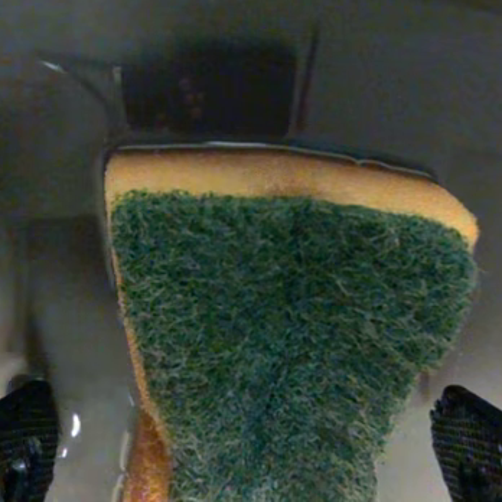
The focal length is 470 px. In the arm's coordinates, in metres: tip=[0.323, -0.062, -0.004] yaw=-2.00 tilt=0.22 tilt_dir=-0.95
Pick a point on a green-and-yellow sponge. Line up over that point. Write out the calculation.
Green-and-yellow sponge: at (286, 345)
Going straight down, the gripper lands at: (240, 408)
Error right in the image ~ 0.006 m
Error up in the image ~ 0.019 m
Image right, in the arm's axes = (cos(yaw), sin(yaw)) = (cos(-2.00), sin(-2.00)) = (-0.416, -0.909)
Image up, in the arm's axes = (-sin(yaw), cos(yaw)) = (0.909, -0.416)
Move = error right * image right + error up * image up = 0.006 * (-0.416, -0.909) + 0.019 * (0.909, -0.416) = (0.015, -0.013) m
New position = tip + move = (0.323, -0.062) + (0.015, -0.013) = (0.338, -0.075) m
Length of the move = sqrt(0.015**2 + (-0.013)**2) = 0.01985 m
Lined up already (within 0.02 m)? 0.01985 < 0.02, so yes
